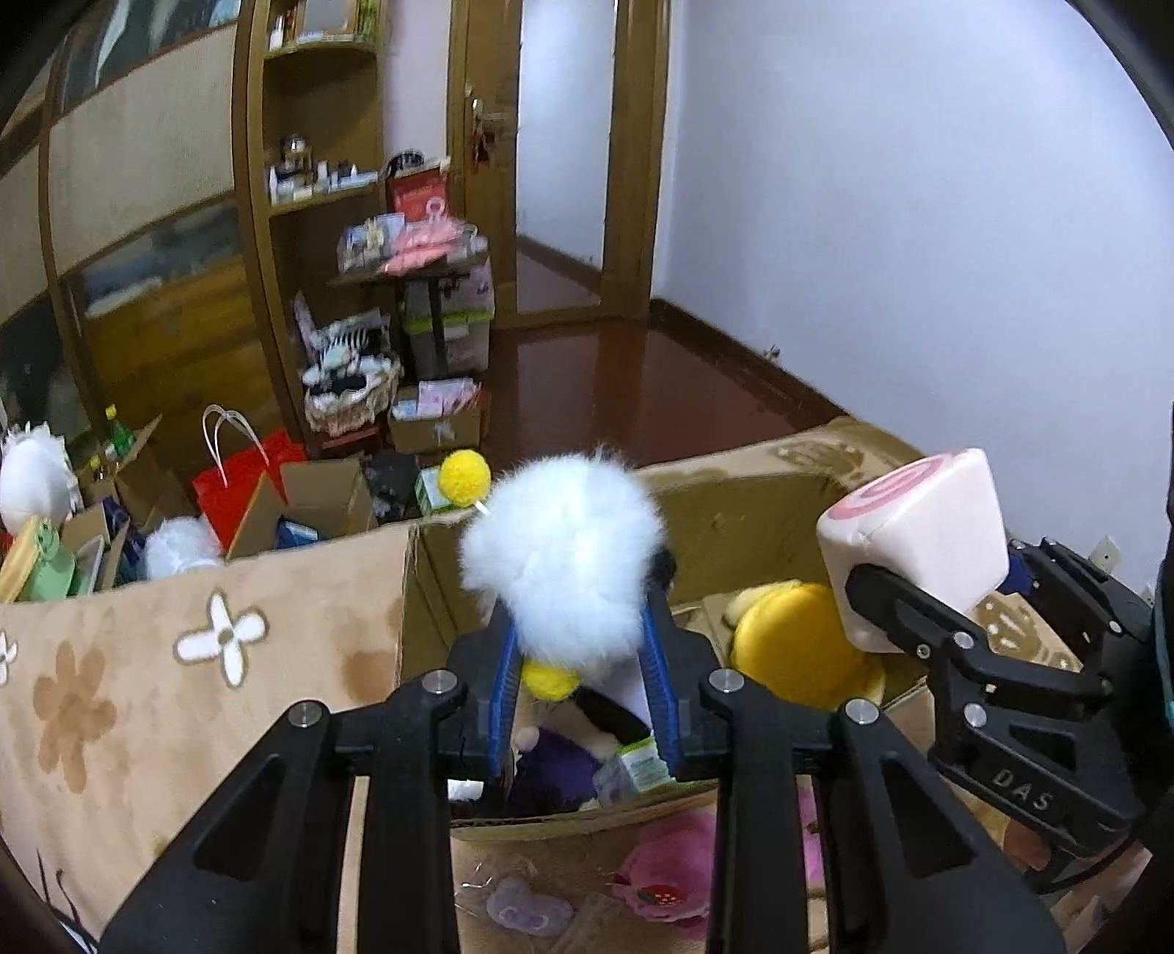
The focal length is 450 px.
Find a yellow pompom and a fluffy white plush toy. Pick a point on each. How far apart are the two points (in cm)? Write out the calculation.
Yellow pompom: pixel (462, 478), depth ~ 11.7 cm
Fluffy white plush toy: pixel (564, 541), depth ~ 10.0 cm
Difference in the image plane ~ 3.1 cm
Depth difference = 11.7 - 10.0 = 1.7 cm
Total distance = sqrt(difference in the image plane**2 + depth difference**2) = sqrt(3.1**2 + 1.7**2) = 3.5 cm
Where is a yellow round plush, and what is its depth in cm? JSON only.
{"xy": [792, 647], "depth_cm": 21.7}
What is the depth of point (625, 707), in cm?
19.5
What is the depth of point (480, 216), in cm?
148.6
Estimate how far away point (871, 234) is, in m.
0.965
